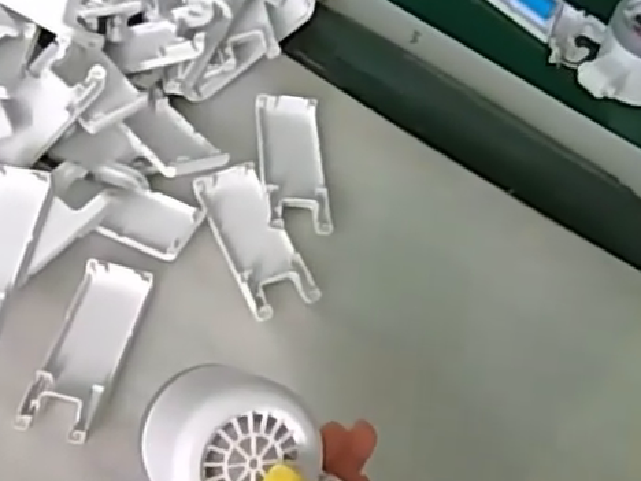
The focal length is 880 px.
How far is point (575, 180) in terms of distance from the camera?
54.4cm

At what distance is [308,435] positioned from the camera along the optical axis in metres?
0.32

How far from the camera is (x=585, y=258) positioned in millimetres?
510

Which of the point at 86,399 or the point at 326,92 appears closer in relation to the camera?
the point at 86,399

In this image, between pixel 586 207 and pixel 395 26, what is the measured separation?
0.633 ft

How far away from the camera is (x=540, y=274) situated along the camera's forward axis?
49.3 centimetres

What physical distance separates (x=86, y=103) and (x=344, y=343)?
0.20 meters

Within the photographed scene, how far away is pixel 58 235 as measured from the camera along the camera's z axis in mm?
483

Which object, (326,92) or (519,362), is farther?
(326,92)

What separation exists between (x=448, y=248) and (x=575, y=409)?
4.50 inches

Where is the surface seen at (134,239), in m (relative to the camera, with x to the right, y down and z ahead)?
(-0.107, 0.000, 0.513)

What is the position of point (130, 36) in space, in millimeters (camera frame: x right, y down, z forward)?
(-121, -130, 577)

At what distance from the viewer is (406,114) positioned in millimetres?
583

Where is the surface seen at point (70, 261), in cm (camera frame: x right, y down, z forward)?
(-14.2, 1.2, 50.5)

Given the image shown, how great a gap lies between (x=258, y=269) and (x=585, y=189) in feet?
0.68

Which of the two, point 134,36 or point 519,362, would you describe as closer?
point 519,362

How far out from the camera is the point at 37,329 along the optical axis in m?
0.48

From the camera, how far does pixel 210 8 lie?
554 millimetres

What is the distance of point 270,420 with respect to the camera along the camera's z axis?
0.31 m

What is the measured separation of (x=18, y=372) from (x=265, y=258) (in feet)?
0.49

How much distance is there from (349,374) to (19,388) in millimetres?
175
